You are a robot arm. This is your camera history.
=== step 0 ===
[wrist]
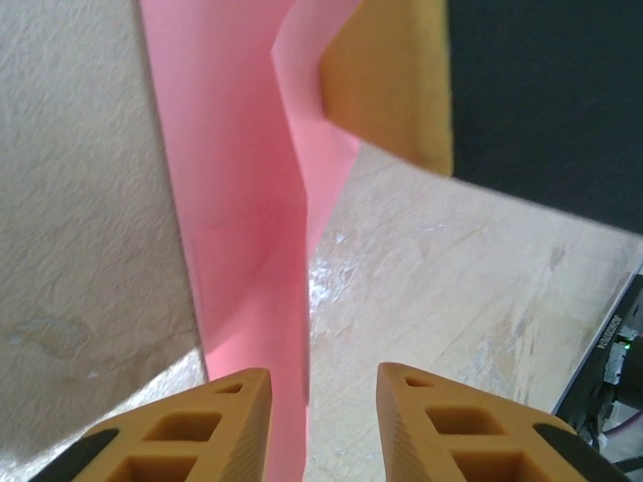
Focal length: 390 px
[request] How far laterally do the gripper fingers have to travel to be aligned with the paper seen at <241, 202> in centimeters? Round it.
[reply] left by 2
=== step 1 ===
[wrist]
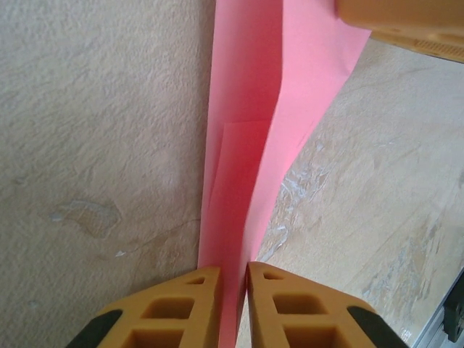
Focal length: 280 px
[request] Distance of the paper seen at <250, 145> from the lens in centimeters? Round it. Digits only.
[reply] 8
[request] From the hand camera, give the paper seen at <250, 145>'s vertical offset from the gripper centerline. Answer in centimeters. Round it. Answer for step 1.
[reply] up by 4
